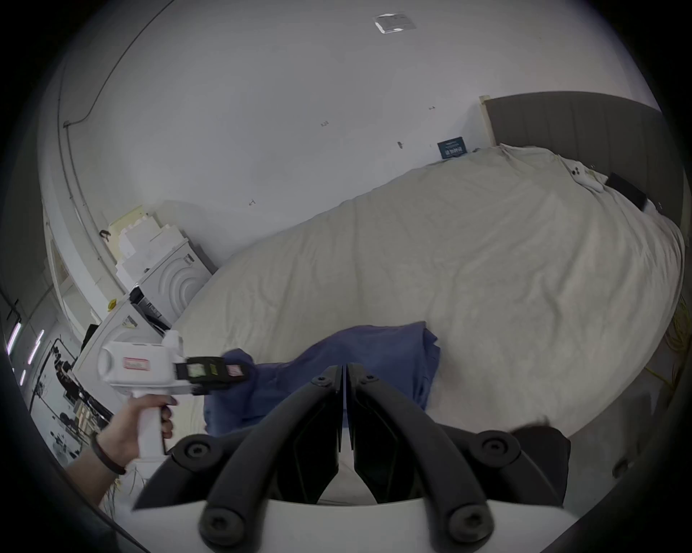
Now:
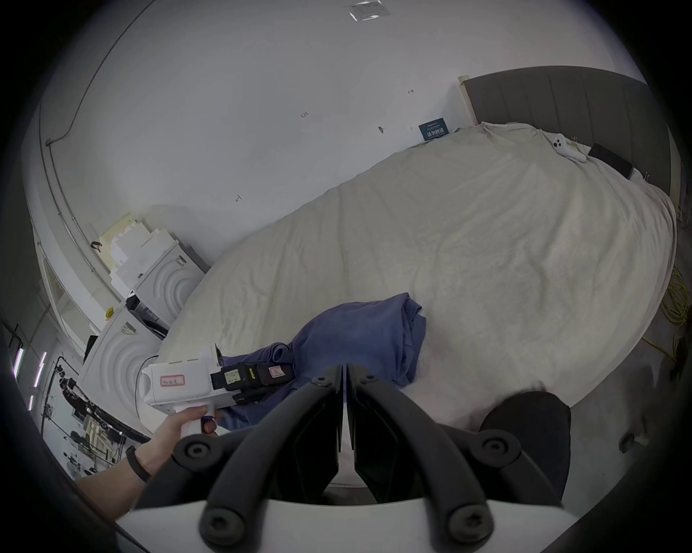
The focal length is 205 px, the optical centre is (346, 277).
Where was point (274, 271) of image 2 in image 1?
[284, 282]
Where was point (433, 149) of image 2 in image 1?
[451, 169]
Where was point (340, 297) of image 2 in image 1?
[352, 318]
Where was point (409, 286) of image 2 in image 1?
[424, 313]
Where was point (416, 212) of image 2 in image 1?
[433, 235]
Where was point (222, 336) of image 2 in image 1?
[227, 343]
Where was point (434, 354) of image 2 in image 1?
[446, 385]
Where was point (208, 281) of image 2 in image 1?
[215, 283]
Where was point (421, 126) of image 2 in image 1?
[439, 144]
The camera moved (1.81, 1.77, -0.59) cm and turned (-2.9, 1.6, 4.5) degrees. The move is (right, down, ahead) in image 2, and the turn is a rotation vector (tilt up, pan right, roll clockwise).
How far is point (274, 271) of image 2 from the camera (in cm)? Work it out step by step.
Same point in image 1: (284, 282)
Lens distortion: small
Corrected for the turn = (284, 282) rotated by (2.9, -1.6, -4.5) degrees = (278, 277)
Disparity in y = 277 - 271 = 6 px, too small to triangulate
Estimated depth ~ 60.5 cm
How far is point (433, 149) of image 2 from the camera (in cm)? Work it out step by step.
Same point in image 1: (451, 169)
Lens distortion: too large to triangulate
Estimated depth ~ 75.8 cm
